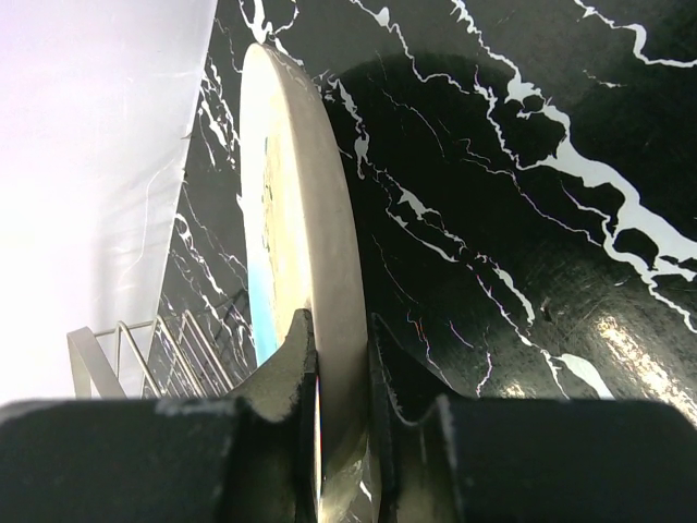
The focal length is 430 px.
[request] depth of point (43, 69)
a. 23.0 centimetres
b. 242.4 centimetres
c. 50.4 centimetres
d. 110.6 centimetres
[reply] a
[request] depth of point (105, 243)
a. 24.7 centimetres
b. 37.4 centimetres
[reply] b
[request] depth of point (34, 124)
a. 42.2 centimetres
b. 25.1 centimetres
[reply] b
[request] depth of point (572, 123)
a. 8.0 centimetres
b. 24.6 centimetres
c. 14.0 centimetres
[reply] c
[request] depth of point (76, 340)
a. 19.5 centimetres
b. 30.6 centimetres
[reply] b
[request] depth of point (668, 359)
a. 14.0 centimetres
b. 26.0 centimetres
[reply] a
